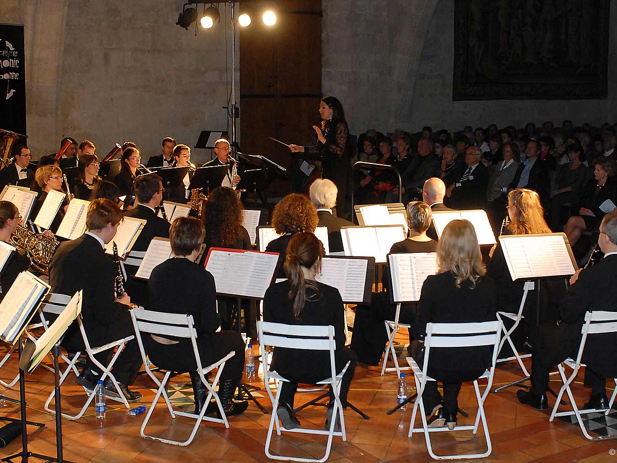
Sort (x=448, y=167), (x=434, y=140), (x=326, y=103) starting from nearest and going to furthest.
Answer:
(x=326, y=103)
(x=448, y=167)
(x=434, y=140)

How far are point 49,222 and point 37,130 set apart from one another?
5860 mm

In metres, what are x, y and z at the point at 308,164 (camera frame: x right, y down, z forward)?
(0.00, -0.90, 10.34)

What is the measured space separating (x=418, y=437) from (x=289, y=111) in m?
10.1

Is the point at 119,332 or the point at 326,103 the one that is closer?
the point at 119,332

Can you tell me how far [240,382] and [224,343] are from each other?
581 millimetres

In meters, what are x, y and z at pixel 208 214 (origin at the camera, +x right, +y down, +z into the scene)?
(-0.76, -0.13, 5.89)

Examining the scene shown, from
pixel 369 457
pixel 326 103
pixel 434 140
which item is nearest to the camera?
pixel 369 457

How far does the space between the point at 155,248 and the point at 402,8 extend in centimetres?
1058

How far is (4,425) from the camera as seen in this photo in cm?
486

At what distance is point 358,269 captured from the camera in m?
5.05

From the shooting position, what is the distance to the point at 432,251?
5625 millimetres

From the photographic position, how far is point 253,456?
4.44 meters

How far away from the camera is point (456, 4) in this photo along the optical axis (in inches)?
615

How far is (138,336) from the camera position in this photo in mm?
4612

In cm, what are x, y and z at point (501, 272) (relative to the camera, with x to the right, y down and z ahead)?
(143, 31, 572)

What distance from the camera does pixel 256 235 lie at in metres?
6.79

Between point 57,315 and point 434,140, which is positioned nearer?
point 57,315

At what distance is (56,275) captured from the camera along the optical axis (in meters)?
5.05

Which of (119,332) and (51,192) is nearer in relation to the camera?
(119,332)

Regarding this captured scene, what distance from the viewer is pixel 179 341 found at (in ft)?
15.2

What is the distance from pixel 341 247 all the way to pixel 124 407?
2.23 metres

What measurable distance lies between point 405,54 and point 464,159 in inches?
194
